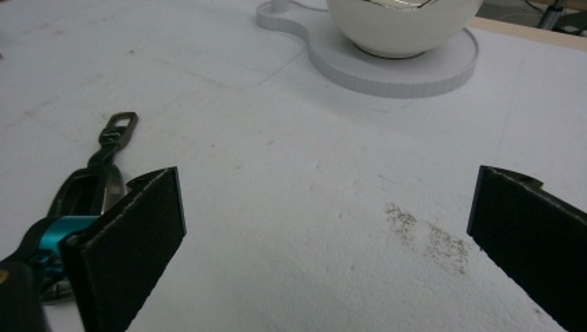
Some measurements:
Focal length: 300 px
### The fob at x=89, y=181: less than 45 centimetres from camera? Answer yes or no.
yes

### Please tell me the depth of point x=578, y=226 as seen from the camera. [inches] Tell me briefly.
In this image, the depth of point x=578, y=226 is roughly 2.4 inches.

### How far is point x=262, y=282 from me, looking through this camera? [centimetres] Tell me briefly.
The distance from the camera to point x=262, y=282 is 16.1 centimetres.

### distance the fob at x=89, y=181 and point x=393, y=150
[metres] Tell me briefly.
Straight-line distance, the fob at x=89, y=181 to point x=393, y=150: 0.208 metres.

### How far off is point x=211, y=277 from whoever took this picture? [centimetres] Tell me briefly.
Along the camera's viewing axis, point x=211, y=277 is 16.3 centimetres out.

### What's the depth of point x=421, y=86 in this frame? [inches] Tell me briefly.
The camera sees point x=421, y=86 at a depth of 10.2 inches.

